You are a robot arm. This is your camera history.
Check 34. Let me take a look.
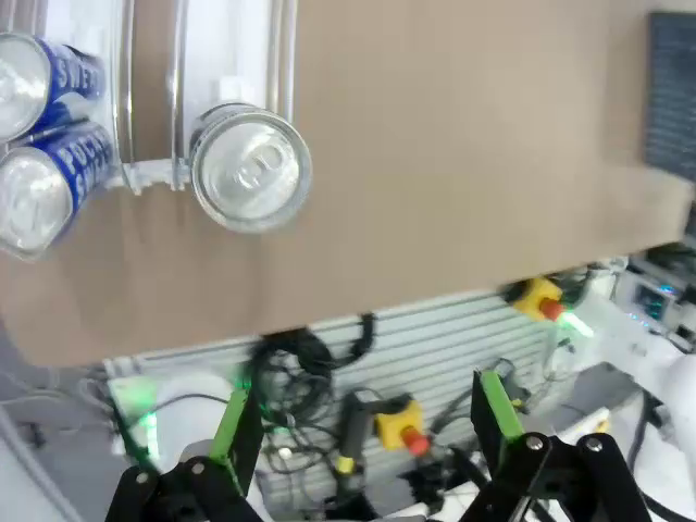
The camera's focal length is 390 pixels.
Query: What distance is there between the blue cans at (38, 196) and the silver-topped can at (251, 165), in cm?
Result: 10.4
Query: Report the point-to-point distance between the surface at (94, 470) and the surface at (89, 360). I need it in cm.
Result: 161.9
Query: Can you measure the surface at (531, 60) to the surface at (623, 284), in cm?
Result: 265.6
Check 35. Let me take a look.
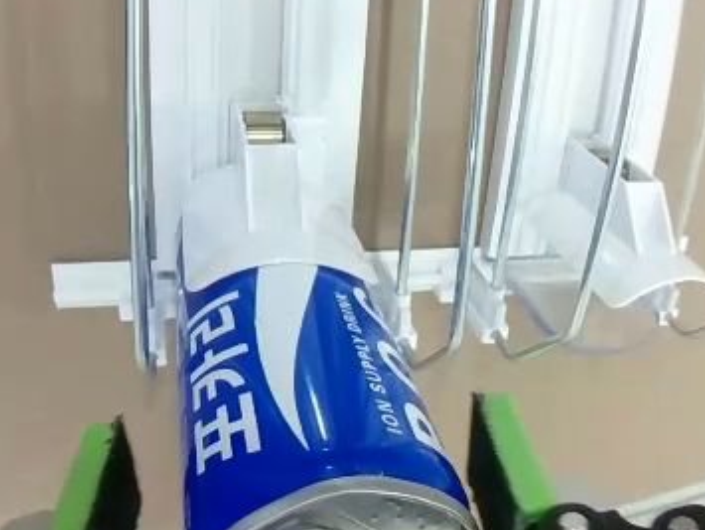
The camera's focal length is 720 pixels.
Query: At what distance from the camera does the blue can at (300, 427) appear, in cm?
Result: 11.5
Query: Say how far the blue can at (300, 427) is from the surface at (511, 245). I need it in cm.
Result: 16.1
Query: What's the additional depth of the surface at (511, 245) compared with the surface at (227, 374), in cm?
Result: 12.5
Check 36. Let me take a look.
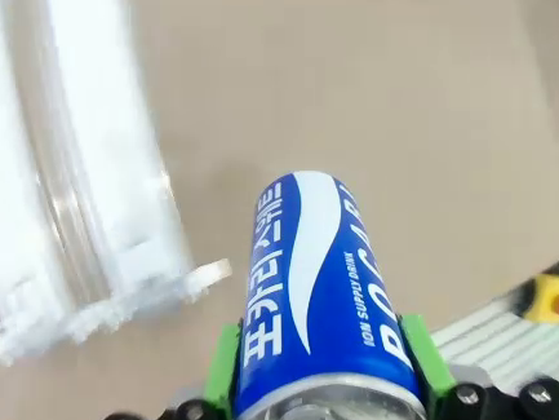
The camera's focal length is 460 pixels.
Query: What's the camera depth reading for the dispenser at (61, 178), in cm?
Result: 39.2
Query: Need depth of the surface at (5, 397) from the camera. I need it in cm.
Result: 38.8
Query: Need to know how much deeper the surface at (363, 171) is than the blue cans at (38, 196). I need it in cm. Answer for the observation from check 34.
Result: 21.4
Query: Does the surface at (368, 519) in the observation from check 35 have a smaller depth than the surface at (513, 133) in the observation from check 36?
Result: Yes
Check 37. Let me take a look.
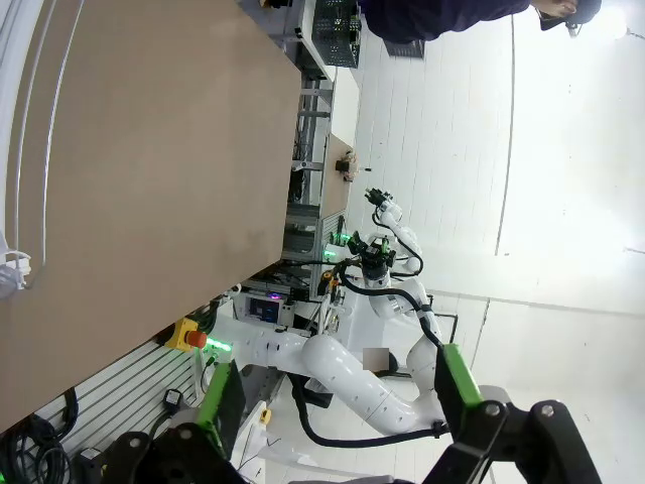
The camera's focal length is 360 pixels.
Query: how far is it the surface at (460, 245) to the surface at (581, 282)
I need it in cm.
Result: 176.3
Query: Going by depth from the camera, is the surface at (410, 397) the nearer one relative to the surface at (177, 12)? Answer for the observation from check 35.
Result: Yes
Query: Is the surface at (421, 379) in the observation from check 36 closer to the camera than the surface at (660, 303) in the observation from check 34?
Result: Yes
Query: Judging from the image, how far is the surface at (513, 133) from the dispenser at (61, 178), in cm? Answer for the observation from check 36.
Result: 49.4
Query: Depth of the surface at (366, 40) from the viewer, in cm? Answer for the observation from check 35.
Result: 21.6
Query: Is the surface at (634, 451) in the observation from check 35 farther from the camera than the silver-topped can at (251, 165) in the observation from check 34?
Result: Yes
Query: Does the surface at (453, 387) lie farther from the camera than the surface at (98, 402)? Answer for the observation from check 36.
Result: No
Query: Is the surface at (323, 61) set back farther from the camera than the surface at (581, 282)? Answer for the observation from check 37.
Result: No
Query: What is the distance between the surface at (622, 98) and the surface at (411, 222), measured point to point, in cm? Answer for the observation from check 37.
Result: 355.2
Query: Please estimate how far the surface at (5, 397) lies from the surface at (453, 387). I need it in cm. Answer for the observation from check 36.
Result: 45.3
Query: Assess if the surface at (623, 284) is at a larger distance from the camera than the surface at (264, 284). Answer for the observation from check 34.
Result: Yes
